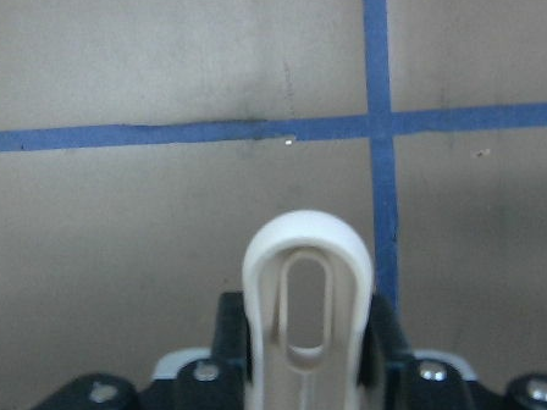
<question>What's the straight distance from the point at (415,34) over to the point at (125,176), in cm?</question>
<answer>About 14.3 centimetres.</answer>
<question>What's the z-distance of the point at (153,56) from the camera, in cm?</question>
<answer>About 25.2 centimetres.</answer>
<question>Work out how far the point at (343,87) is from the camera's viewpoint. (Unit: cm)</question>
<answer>About 24.2 centimetres.</answer>
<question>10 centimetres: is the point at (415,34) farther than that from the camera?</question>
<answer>Yes.</answer>
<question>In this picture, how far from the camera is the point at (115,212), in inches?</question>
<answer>About 10.4 inches.</answer>
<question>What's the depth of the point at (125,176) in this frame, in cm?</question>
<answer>About 26.2 centimetres.</answer>
